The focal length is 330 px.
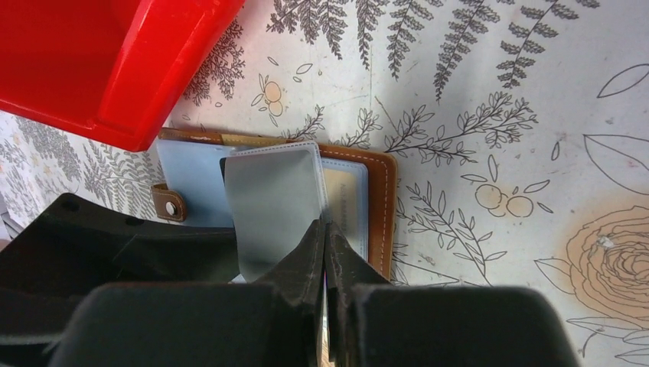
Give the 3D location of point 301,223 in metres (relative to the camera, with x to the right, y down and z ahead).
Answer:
(-0.013, 0.018, 0.163)

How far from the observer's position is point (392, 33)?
12.0cm

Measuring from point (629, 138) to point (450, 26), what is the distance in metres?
0.062

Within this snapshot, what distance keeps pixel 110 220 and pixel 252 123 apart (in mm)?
96

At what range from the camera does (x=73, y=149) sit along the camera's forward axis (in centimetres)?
31.0

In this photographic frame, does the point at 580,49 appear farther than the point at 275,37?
No

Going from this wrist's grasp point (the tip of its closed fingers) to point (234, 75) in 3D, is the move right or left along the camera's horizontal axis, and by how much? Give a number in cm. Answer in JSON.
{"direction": "left", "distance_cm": 4.7}

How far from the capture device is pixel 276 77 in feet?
0.506

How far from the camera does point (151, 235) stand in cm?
17.8

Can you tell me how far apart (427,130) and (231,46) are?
105 millimetres

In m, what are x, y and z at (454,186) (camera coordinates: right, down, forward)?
(0.048, 0.000, 0.125)

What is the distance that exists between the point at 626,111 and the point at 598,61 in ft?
0.053

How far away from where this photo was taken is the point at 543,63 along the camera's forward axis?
3.88 inches

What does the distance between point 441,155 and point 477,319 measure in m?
0.100

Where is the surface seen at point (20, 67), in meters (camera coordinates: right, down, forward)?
(-0.147, -0.057, 0.157)

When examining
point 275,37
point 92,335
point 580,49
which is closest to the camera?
point 92,335

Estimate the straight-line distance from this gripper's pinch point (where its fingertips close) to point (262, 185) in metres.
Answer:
0.039

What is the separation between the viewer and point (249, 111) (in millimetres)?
170

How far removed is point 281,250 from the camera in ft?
0.569

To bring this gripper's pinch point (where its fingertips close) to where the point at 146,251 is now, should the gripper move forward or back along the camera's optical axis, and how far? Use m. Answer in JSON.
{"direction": "forward", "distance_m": 0.030}

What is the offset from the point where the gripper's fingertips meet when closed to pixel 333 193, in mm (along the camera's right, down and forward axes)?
(3, -16, 3)

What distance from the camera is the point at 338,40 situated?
0.432 feet

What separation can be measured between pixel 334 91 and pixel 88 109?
12.9 centimetres

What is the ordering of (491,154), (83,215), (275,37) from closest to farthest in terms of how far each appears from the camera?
(491,154), (275,37), (83,215)

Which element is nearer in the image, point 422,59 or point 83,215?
point 422,59

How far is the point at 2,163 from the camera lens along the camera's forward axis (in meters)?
0.460

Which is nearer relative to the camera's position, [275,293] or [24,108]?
[275,293]
